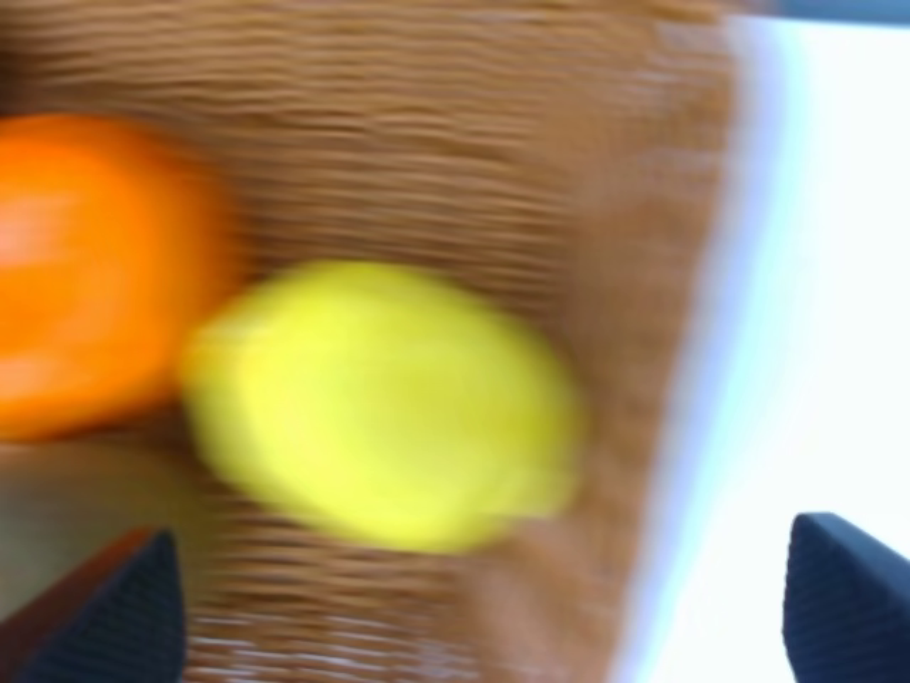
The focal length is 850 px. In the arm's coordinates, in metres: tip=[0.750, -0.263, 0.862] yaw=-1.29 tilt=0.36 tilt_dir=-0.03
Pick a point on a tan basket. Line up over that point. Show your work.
Tan basket: at (526, 148)
Where the gripper would land: (418, 432)
Offset right in the picture ≈ 0.031 m
Offset up in the picture ≈ 0.079 m
Picture right, in the arm's axes = (cos(yaw), sin(yaw)) = (cos(-1.29), sin(-1.29)) = (0.277, -0.961)
Picture up, in the arm's axes = (-sin(yaw), cos(yaw)) = (0.961, 0.277)
Move = offset right × picture right + offset up × picture up = 0.031 × (0.277, -0.961) + 0.079 × (0.961, 0.277) = (0.085, -0.008) m
Target = tip + move = (0.750, -0.263) + (0.085, -0.008) = (0.835, -0.271) m
Length of the move = √(0.085² + (-0.008)²) = 0.085 m
Lined up already (within 0.02 m)? 0.085 ≥ 0.02, so no
